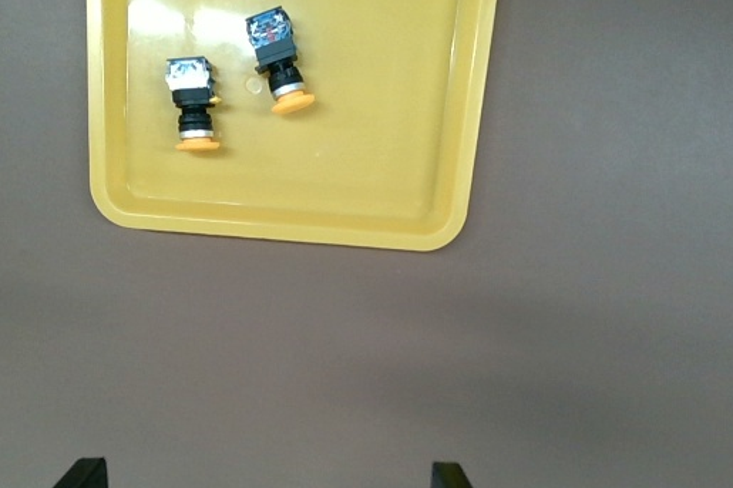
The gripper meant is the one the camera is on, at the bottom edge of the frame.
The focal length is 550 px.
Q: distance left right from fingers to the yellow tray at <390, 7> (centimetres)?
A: right by 8.2cm
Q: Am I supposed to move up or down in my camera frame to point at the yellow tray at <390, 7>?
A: up
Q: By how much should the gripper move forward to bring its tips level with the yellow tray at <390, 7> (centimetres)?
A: about 33.5cm
